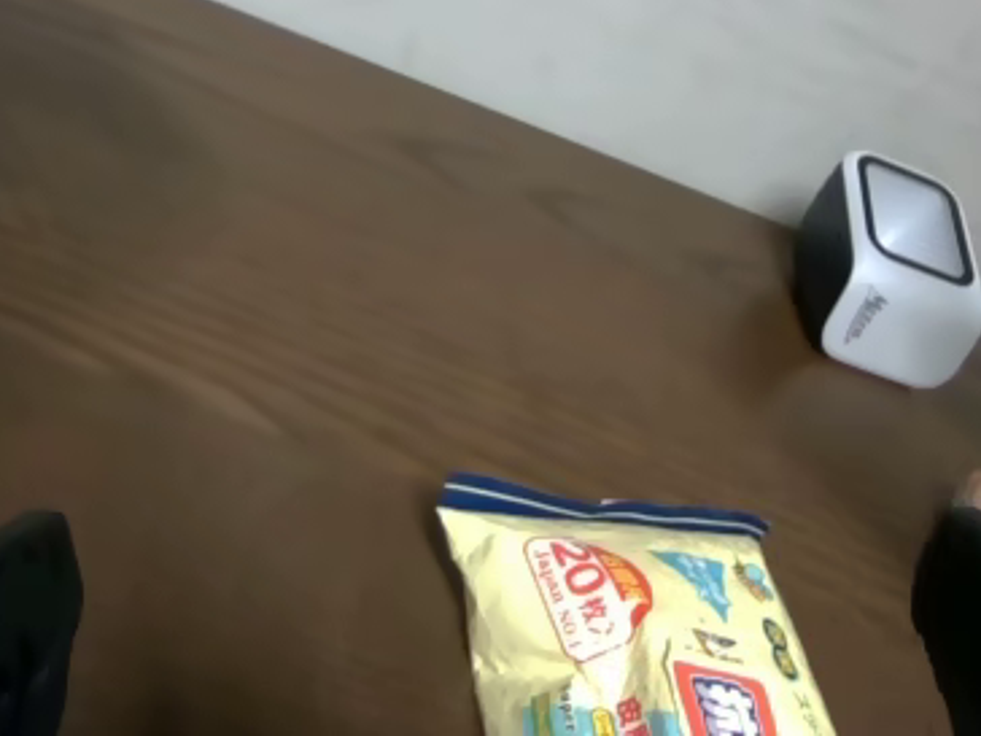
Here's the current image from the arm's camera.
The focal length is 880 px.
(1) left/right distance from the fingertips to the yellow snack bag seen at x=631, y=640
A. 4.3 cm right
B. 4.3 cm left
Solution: A
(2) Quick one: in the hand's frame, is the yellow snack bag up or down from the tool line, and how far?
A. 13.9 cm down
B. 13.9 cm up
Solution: A
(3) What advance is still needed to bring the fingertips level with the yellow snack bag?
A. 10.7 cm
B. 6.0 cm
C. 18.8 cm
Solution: A
